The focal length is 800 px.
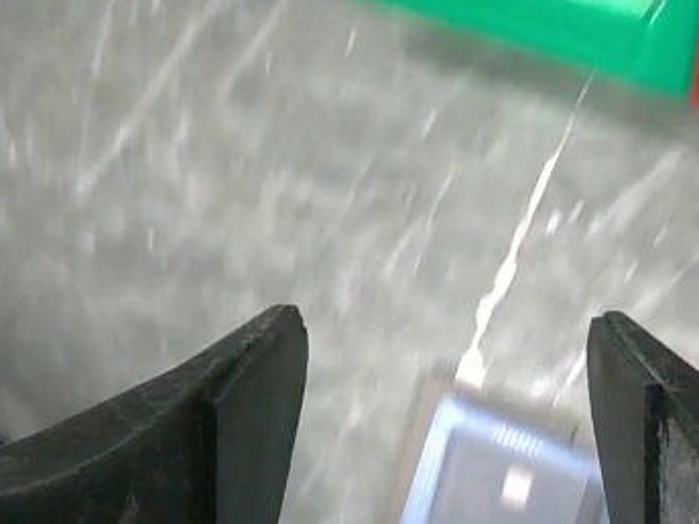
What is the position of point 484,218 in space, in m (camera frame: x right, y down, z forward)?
(0.047, -0.015, 0.274)

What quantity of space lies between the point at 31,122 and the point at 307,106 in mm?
151

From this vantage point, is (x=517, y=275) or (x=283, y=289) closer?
(x=517, y=275)

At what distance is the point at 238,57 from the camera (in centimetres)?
33.0

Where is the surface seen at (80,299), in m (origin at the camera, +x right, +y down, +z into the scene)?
(-0.116, 0.016, 0.373)

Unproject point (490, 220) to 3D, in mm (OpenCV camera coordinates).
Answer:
(49, -14, 273)

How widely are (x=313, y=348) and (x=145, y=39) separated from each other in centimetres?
15.5

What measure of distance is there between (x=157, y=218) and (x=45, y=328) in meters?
0.080

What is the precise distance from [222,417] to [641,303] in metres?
0.175

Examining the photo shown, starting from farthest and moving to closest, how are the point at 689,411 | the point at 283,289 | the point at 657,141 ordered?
the point at 283,289
the point at 657,141
the point at 689,411

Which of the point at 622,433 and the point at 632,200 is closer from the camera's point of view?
the point at 622,433

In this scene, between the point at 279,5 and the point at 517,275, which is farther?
the point at 279,5

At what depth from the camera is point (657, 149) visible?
0.243m

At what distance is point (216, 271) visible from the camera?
1.096 feet

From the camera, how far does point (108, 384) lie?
364mm

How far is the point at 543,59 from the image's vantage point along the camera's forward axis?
10.37 inches

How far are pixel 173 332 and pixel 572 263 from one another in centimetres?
17.1

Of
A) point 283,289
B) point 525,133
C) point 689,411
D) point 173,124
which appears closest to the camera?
point 689,411

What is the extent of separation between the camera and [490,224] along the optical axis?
273 millimetres

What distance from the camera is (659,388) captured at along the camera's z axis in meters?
0.096

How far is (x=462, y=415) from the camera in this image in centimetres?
27.7

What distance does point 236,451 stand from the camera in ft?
0.376

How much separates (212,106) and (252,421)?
0.771 feet
